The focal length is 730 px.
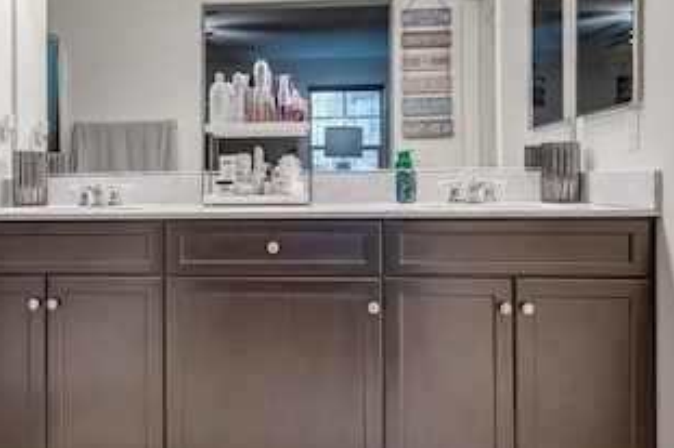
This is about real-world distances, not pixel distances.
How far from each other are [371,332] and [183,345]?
1.78 ft

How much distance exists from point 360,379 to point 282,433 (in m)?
0.27

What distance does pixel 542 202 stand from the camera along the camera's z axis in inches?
102

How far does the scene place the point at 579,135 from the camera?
257 centimetres

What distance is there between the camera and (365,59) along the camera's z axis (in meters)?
2.64

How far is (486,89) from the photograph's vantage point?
2.68 m

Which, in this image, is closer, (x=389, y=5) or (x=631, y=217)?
(x=631, y=217)

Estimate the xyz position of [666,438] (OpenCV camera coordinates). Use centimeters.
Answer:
(84, 55, 209)

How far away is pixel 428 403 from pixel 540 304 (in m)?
0.42

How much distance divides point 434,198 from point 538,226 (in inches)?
22.7

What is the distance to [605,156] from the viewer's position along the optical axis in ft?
7.91

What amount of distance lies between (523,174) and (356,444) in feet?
3.73

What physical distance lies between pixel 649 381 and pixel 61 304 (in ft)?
5.41

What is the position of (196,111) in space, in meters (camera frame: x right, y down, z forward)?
(-0.52, -0.42, 2.62)

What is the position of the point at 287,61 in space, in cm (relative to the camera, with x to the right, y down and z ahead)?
(-18, -59, 260)

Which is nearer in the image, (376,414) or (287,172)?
(376,414)

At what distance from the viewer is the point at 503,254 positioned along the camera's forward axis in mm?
2124

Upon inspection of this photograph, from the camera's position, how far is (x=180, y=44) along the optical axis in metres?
2.61

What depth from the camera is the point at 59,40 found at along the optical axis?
8.46 ft

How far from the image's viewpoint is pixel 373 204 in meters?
2.59

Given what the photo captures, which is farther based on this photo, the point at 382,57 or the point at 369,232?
the point at 382,57
